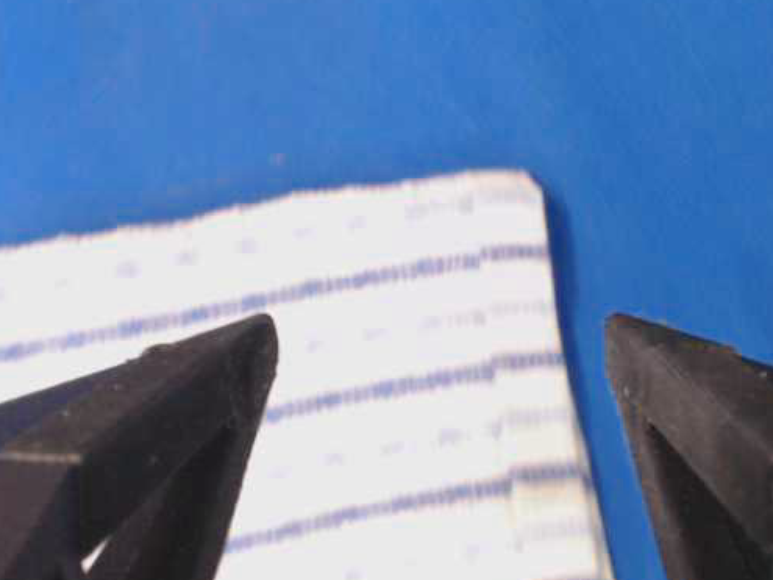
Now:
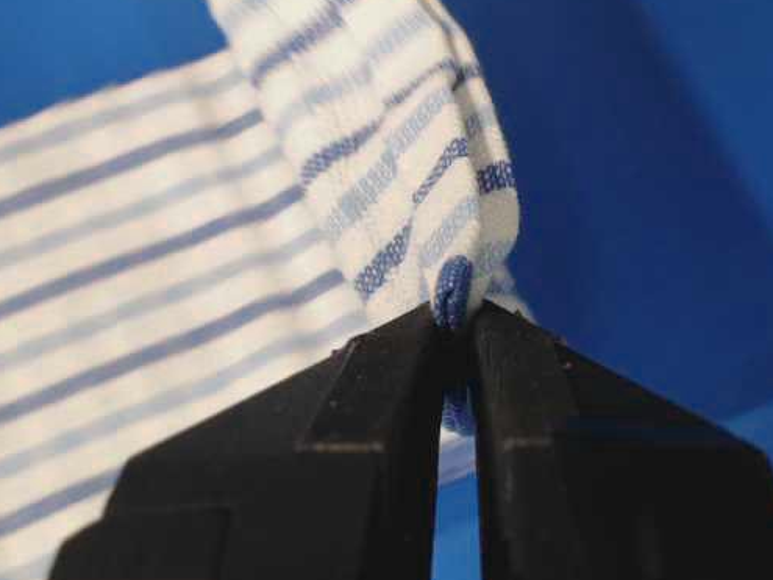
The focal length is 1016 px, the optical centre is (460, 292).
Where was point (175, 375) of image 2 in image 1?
out of view
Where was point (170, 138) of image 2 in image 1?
out of view
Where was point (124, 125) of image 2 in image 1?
out of view
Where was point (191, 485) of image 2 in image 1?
on the gripper
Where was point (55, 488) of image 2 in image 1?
out of view
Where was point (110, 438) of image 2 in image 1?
out of view
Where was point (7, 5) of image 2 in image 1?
out of view
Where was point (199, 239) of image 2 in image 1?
out of view
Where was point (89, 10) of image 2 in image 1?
out of view
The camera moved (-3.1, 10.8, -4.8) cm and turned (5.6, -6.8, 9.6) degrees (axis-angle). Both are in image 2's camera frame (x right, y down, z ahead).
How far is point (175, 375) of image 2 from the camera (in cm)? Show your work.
Same point in image 1: out of view, so can't triangulate
Depth ≈ 25.6 cm
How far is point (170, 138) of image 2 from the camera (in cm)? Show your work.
Same point in image 1: out of view, so can't triangulate
Depth ≈ 27.9 cm
